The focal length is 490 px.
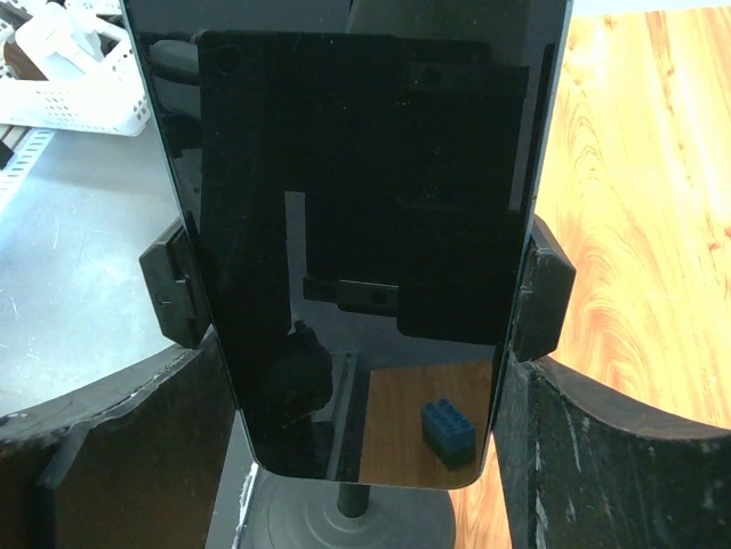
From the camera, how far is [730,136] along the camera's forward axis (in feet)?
1.45

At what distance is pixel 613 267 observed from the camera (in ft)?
1.30

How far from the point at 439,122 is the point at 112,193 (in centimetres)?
57.4

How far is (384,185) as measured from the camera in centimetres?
9.3

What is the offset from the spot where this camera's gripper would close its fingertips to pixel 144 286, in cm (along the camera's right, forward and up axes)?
(-21.4, 33.5, 0.6)

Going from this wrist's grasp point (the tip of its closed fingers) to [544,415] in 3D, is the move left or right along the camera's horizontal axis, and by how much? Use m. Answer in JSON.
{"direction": "right", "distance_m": 0.034}

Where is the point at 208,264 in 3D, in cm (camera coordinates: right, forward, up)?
(-3.4, 10.9, 0.2)

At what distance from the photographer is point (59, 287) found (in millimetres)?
506

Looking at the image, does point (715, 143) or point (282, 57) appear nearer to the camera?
point (282, 57)

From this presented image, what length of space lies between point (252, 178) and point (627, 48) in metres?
0.59

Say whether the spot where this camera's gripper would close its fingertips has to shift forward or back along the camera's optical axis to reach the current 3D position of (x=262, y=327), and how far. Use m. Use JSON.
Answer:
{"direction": "back", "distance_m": 0.032}

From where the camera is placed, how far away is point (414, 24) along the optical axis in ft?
0.26

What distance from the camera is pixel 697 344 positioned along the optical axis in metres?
0.35

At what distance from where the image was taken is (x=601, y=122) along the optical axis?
48.2 centimetres

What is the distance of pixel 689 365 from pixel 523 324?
319mm

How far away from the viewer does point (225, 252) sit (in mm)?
107

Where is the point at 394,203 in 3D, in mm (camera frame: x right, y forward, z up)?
(6, 95, 14)

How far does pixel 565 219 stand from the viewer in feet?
1.41

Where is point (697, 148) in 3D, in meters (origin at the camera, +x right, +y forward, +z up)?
(0.311, 0.443, 0.118)

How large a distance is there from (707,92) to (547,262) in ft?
1.72

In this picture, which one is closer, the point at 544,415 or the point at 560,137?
the point at 544,415

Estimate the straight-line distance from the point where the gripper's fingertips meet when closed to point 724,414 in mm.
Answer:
310

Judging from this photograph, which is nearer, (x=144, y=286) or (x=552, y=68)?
(x=552, y=68)

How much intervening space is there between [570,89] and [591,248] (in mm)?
209

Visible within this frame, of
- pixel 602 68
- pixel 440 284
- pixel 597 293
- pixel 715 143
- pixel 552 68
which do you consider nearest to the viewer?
pixel 552 68

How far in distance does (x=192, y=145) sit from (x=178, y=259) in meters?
0.02

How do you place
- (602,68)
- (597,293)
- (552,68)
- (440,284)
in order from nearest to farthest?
(552,68), (440,284), (597,293), (602,68)
